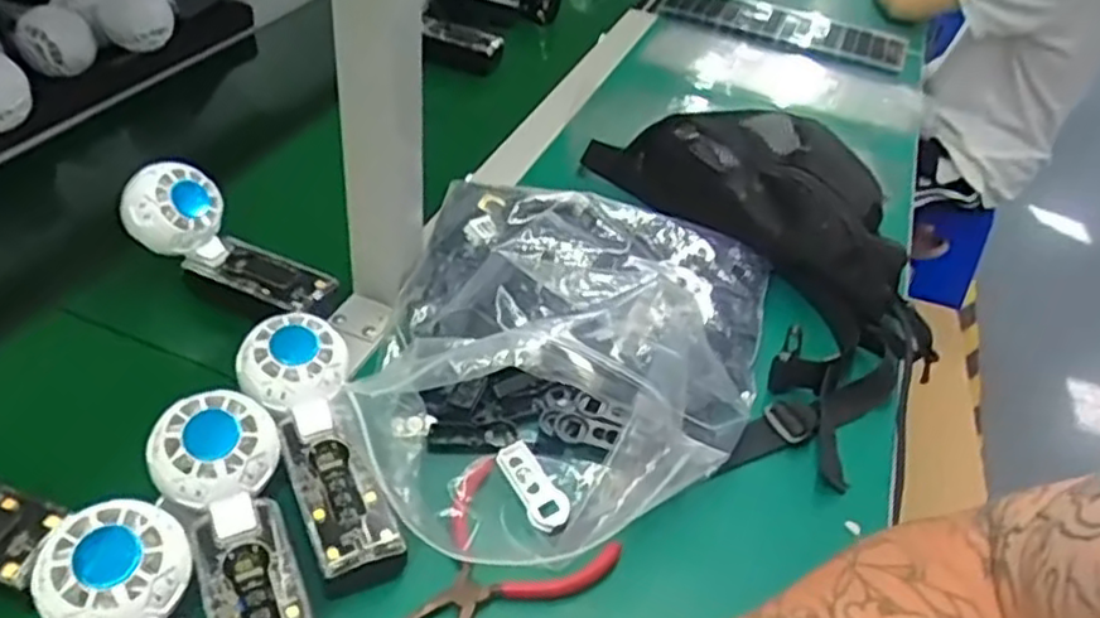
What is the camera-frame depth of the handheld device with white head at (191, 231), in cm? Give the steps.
Edges: (125, 183), (331, 294)
Actual size across the view ≈ 16.5 cm
Size in pixels = √((331 - 125)² + (294 - 183)²) = 234 px
Focal length ≈ 820 px
Depth = focal length · actual size / size in pixels = 820 · 16.5 / 234 = 57.8 cm
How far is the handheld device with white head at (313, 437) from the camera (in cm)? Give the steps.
Edges: (275, 316), (367, 587)
Actual size across the view ≈ 16.0 cm
Size in pixels = √((367 - 275)² + (587 - 316)²) = 286 px
Depth = focal length · actual size / size in pixels = 820 · 16.0 / 286 = 45.9 cm
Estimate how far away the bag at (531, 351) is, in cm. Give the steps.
Edges: (348, 388), (755, 388)
Actual size across the view ≈ 27.4 cm
Size in pixels = 755 - 348 = 407 px
Depth = focal length · actual size / size in pixels = 820 · 27.4 / 407 = 55.2 cm
